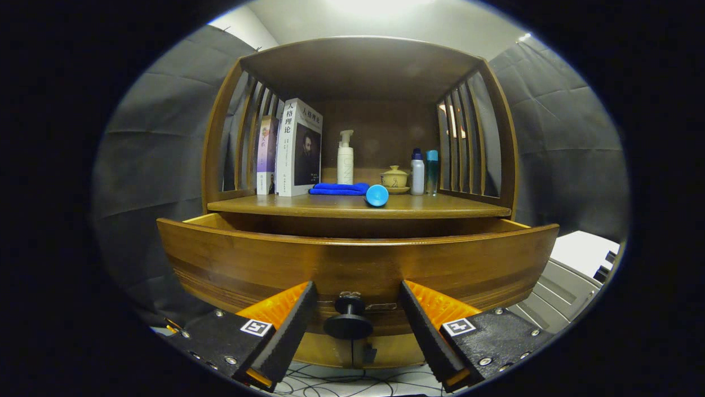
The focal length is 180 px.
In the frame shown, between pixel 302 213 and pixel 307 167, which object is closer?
pixel 302 213

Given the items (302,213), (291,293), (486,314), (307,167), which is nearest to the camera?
(486,314)

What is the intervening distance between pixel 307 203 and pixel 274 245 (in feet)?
0.54

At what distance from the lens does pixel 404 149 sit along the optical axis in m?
0.59

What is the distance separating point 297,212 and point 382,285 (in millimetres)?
164

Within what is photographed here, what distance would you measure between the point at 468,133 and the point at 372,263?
16.56 inches

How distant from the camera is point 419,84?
0.43m

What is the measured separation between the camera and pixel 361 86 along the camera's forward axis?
47.6 centimetres

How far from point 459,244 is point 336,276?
0.368 ft

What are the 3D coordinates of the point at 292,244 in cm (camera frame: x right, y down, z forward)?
(-5.0, 4.3, 14.3)

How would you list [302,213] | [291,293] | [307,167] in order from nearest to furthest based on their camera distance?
[291,293] → [302,213] → [307,167]

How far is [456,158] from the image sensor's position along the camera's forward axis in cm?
46.2

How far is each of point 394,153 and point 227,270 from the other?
580 mm

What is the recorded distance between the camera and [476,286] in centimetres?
14.3

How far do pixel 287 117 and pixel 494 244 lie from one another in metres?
0.47

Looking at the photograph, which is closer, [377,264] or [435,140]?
[377,264]

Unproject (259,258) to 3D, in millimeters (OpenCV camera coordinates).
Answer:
(-86, 62, 147)

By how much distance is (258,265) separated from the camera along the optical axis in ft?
0.48

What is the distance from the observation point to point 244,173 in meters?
0.41

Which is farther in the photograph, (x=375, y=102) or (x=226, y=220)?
(x=375, y=102)

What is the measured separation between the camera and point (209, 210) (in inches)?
10.67

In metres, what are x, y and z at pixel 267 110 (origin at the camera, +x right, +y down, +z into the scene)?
(-0.246, -0.292, 0.436)

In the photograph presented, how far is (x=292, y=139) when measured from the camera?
384 millimetres
